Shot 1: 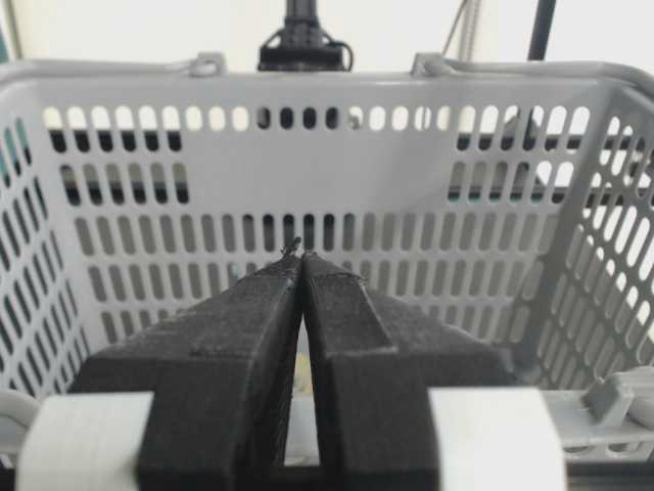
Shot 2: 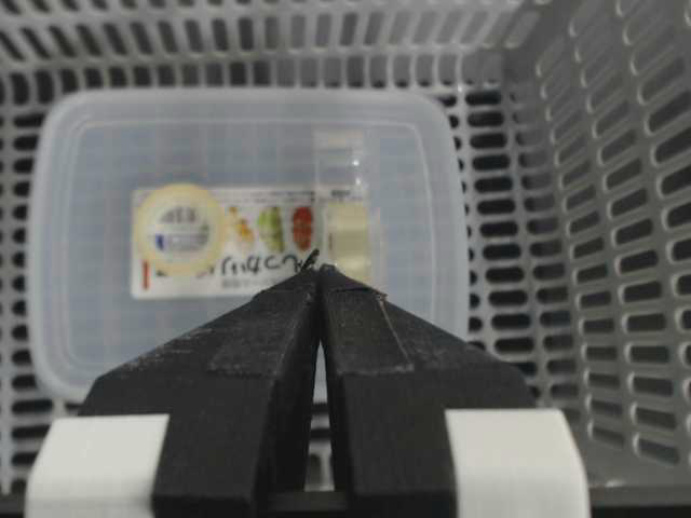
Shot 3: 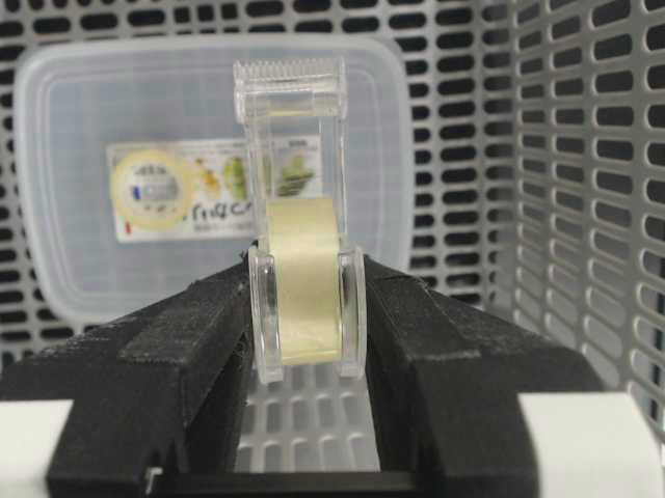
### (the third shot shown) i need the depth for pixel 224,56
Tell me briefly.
The distance from the camera to pixel 224,56 is 13.4 inches.

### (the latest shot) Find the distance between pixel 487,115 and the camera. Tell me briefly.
The estimated depth of pixel 487,115 from the camera is 16.8 inches.

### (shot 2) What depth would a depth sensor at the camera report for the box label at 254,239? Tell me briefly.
Seen from the camera, the box label at 254,239 lies at a depth of 13.0 inches.

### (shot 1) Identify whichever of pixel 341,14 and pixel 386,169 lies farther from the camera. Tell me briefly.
Of the two, pixel 341,14 and pixel 386,169, the farther is pixel 341,14.

